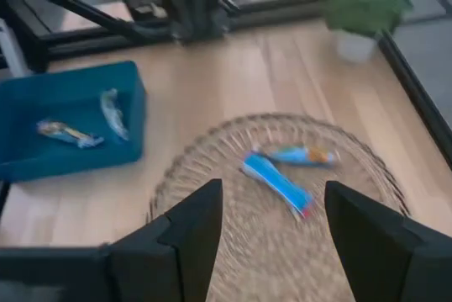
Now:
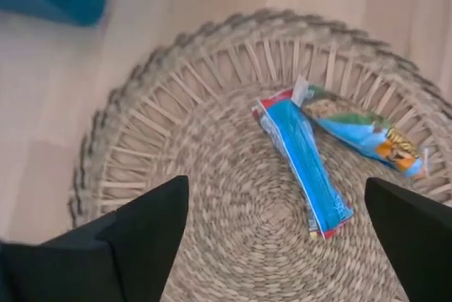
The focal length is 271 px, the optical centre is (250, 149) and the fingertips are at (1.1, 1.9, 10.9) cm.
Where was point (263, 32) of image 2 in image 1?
[229, 131]
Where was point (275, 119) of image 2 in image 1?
[250, 165]
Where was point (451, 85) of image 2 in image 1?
[334, 117]
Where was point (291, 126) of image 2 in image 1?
[260, 166]
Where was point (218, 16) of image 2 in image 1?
[201, 132]
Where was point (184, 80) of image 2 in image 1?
[195, 167]
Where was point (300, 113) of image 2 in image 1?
[262, 157]
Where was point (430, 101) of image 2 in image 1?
[327, 129]
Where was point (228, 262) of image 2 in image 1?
[255, 257]
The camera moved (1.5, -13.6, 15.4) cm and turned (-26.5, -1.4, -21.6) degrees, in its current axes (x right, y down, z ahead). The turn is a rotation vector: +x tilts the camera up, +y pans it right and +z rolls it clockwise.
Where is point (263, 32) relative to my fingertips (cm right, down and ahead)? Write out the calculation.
Same point in image 1: (229, 131)
Lens distortion: small
Corrected for the turn = (229, 131) rotated by (26.5, 1.4, 21.6) degrees = (268, -13)
Parallax in y = -13 − 32 = -45 px
Pixels from centre = -13 − 149 = -162 px
Depth = (focal length × move down − pixels from centre × move ahead) / parallax = (271 × (-13.6) − (-162) × 15.4) / (-45) = (-3685.6 − (-2494.8)) / (-45) = -1190.8 / (-45) = 26.5 cm
Right of the camera = (x − centre x) × depth / focal length = (263 − 250) × 26.5 / 271 = 1.3 cm
Down from the camera = (y − centre y) × depth / focal length = (32 − 149) × 26.5 / 271 = -11.4 cm
Offset = (right, down, depth) − fingertips = (1.3, -11.4, 26.5) − (1.1, 1.9, 10.9) = (0.2, -13.3, 15.6) cm
If I closed now, would that point be between the fingertips? no
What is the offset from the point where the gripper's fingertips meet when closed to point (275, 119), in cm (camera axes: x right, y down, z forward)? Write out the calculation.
Same point in image 1: (250, 165)
Lens distortion: small
Corrected for the turn = (250, 165) rotated by (26.5, 1.4, 21.6) degrees = (276, 37)
Parallax in y = 37 − 119 = -82 px
Pixels from centre = 37 − 149 = -112 px
Depth = (focal length × move down − pixels from centre × move ahead) / parallax = (271 × (-13.6) − (-112) × 15.4) / (-82) = (-3685.6 − (-1724.8)) / (-82) = -1960.8 / (-82) = 23.9 cm
Right of the camera = (x − centre x) × depth / focal length = (275 − 250) × 23.9 / 271 = 2.2 cm
Down from the camera = (y − centre y) × depth / focal length = (119 − 149) × 23.9 / 271 = -2.6 cm
Offset = (right, down, depth) − fingertips = (2.2, -2.6, 23.9) − (1.1, 1.9, 10.9) = (1.1, -4.5, 13.0) cm
If I closed now, would that point be between the fingertips? no
